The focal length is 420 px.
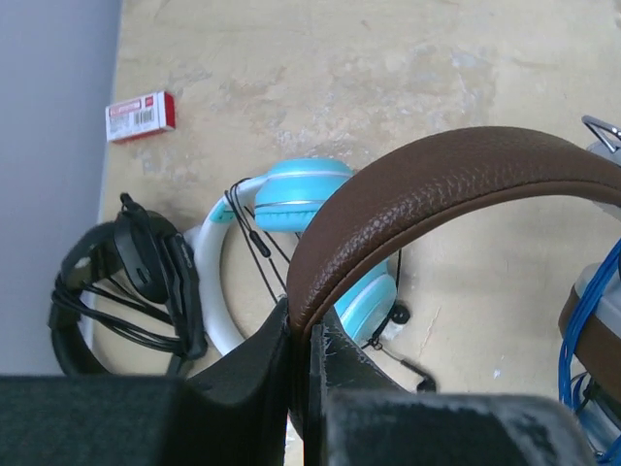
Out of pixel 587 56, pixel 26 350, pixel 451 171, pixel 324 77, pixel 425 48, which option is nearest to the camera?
pixel 451 171

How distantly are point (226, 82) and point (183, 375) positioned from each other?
28.4 cm

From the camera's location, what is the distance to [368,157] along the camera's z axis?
14.19 inches

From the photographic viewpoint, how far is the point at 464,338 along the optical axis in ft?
1.061

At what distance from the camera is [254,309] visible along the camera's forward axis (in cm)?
39.1

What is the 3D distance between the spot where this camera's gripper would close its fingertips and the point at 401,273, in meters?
0.210

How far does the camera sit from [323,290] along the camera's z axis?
0.357 feet

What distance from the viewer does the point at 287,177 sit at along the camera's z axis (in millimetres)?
306

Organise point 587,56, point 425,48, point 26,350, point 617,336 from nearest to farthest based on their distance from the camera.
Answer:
point 617,336 < point 587,56 < point 425,48 < point 26,350

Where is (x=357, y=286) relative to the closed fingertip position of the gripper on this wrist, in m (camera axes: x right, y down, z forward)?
(0.032, 0.011, 0.137)

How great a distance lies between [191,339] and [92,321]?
0.534 feet

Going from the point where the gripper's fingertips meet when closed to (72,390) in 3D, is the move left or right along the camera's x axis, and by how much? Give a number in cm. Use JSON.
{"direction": "left", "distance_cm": 1.9}

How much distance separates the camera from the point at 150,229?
36.3 centimetres

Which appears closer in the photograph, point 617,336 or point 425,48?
point 617,336

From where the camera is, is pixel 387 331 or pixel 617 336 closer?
pixel 617 336

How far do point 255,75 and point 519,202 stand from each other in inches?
10.49

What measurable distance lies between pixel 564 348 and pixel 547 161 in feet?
0.384

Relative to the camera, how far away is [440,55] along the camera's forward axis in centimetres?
34.3

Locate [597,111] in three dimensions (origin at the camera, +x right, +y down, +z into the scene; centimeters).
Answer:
(21.4, -9.1, 29.8)

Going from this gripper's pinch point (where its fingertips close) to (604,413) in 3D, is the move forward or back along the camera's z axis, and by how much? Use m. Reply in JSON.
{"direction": "forward", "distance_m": 0.021}

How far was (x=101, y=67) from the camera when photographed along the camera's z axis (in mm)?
482

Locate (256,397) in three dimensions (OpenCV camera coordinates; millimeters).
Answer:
(-8, 25, 64)

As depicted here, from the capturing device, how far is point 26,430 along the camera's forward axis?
32 millimetres

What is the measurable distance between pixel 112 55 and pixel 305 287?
1.578 ft

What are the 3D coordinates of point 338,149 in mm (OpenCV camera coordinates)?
(25, -74, 371)

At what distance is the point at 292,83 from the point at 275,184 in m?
0.131

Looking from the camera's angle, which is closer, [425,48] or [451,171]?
[451,171]
